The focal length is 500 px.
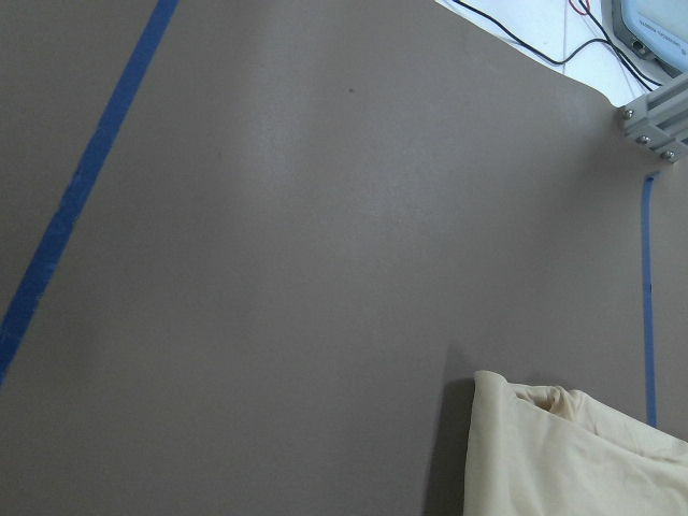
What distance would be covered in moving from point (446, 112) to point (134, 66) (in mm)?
205

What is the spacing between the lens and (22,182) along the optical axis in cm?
22.9

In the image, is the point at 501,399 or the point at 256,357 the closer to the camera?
the point at 256,357

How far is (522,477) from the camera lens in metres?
0.293

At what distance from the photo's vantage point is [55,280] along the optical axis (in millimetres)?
224

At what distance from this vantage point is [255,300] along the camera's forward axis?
0.853 feet

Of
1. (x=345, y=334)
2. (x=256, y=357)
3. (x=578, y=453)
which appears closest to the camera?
(x=256, y=357)

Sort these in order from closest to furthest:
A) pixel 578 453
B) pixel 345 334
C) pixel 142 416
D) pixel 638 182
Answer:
pixel 142 416
pixel 345 334
pixel 578 453
pixel 638 182

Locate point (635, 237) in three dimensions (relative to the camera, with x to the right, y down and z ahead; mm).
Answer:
(238, -20, 409)

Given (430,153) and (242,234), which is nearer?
(242,234)

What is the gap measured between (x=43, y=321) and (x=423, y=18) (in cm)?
32.1

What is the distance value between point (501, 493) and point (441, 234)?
156 millimetres

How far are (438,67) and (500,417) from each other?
24.5 cm

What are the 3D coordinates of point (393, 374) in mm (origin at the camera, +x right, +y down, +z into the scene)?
(28, 64, 283)

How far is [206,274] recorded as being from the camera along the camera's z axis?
25.3 cm

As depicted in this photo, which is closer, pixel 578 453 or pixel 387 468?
pixel 387 468

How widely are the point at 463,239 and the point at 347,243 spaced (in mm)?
86

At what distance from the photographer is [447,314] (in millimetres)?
310

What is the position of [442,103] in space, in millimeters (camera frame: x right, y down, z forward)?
(70, -112, 357)

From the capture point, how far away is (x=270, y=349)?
256mm

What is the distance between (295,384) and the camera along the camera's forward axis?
257 millimetres

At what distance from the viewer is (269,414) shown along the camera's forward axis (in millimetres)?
248

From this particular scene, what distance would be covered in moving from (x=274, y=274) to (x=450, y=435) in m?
0.138
